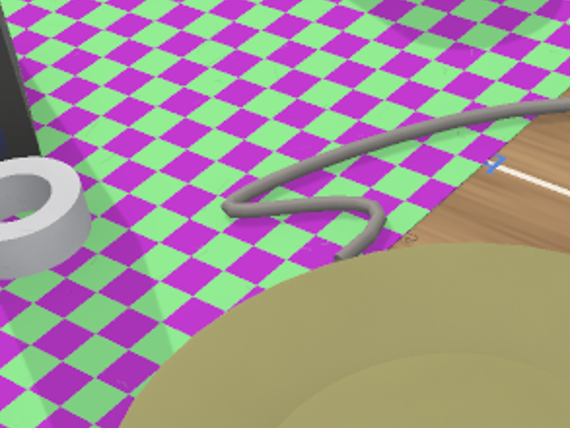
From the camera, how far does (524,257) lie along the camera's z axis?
0.63 meters

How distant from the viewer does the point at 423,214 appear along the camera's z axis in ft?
2.24

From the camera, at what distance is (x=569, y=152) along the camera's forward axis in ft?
2.30

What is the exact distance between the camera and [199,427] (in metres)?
0.59

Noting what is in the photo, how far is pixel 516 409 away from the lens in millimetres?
583

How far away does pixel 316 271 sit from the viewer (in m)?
0.64
